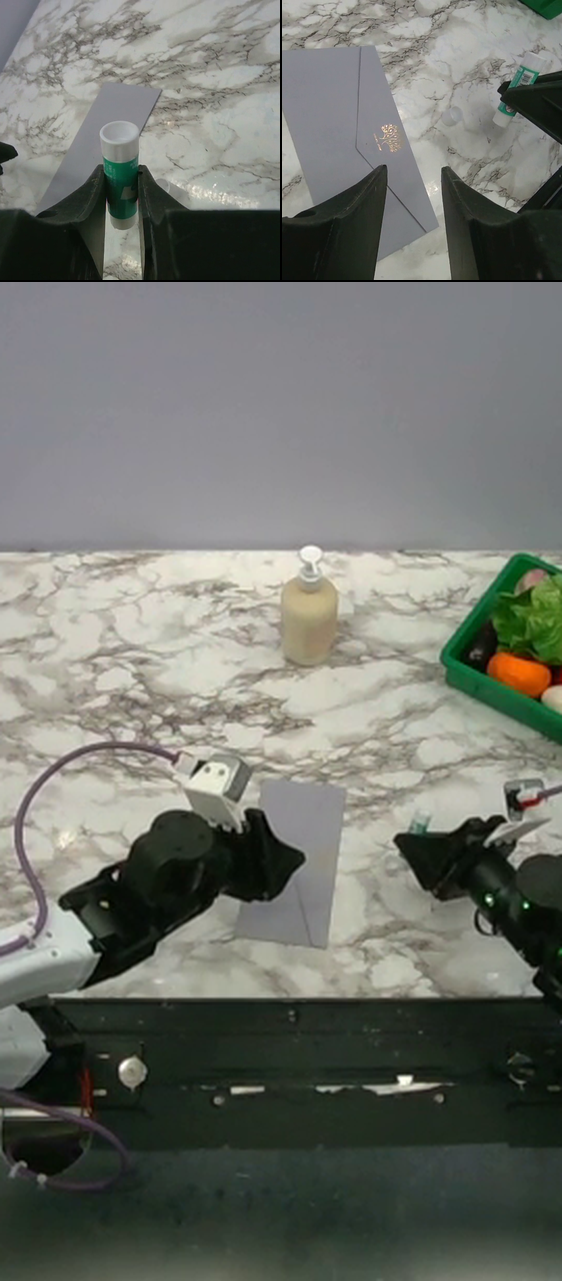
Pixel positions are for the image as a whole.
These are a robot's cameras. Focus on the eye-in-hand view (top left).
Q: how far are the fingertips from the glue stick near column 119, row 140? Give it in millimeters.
approximately 44mm
